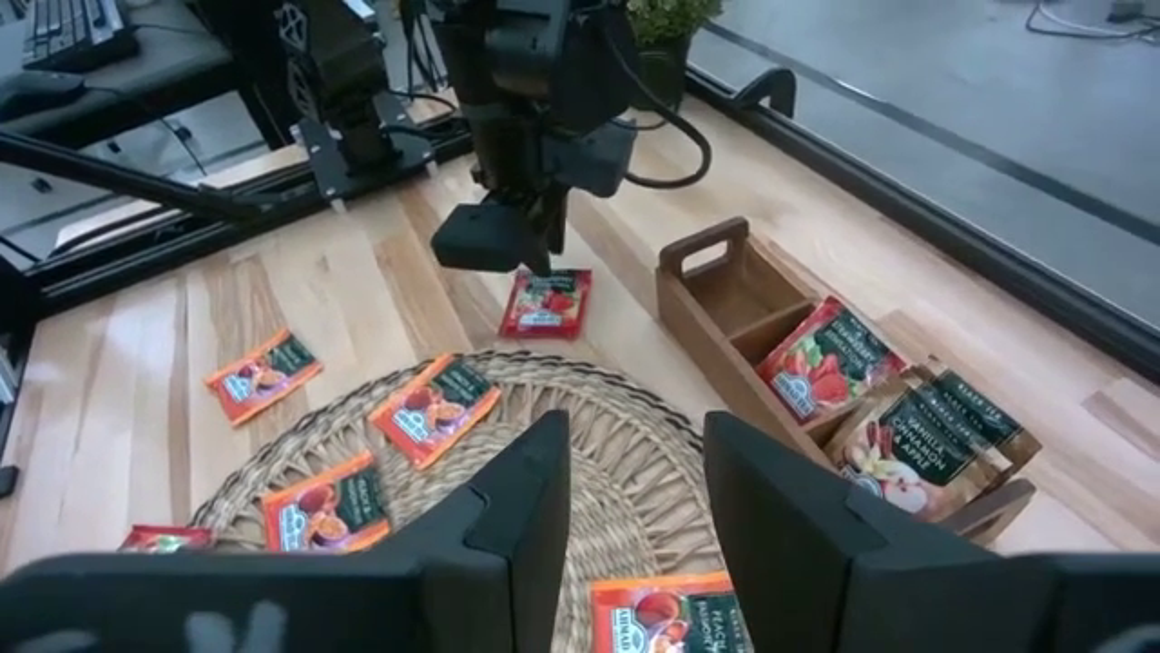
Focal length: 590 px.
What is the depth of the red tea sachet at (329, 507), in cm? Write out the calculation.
Real size ≈ 7.4 cm
Opposite edges: (265, 523), (380, 496)
Size in pixels = √((380 − 265)² + (523 − 496)²) = 118 px
Distance = focal length × real size / size in pixels = 590 × 7.4 / 118 = 37.0 cm
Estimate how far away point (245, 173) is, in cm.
69.1
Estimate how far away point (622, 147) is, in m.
0.386
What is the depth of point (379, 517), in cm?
36.2
